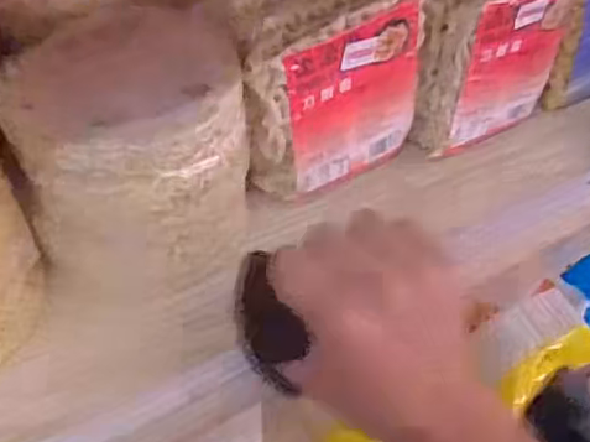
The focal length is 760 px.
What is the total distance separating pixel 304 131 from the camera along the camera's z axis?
0.435 meters

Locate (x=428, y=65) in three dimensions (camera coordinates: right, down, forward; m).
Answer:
(0.084, -0.097, 0.472)

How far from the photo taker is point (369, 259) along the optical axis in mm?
364

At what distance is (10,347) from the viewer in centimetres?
41.1

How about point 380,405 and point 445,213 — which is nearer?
point 380,405

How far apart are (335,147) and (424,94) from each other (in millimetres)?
72

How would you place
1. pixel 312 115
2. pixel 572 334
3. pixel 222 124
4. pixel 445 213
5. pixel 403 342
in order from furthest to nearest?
1. pixel 572 334
2. pixel 445 213
3. pixel 312 115
4. pixel 222 124
5. pixel 403 342

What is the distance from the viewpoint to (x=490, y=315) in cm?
61.7

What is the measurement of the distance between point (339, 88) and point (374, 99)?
3.4 cm

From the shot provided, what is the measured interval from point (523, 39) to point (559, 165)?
0.097 m

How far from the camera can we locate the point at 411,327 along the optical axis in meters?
0.354

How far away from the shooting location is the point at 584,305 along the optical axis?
651 mm

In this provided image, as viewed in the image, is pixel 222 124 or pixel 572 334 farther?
pixel 572 334

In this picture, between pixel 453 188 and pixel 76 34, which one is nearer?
pixel 76 34

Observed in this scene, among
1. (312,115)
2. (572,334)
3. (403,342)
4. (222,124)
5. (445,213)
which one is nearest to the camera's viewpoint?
(403,342)

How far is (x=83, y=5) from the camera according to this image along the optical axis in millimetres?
437

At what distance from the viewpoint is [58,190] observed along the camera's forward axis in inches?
14.87

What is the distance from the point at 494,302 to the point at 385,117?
22.9cm

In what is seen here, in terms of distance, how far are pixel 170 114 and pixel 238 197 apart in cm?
7.1

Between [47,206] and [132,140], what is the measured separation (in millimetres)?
62

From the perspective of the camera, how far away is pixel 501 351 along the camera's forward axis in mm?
607

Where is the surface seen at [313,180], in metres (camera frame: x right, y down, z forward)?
(0.012, -0.025, 0.469)

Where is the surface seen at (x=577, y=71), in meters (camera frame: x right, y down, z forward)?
(0.194, -0.103, 0.508)
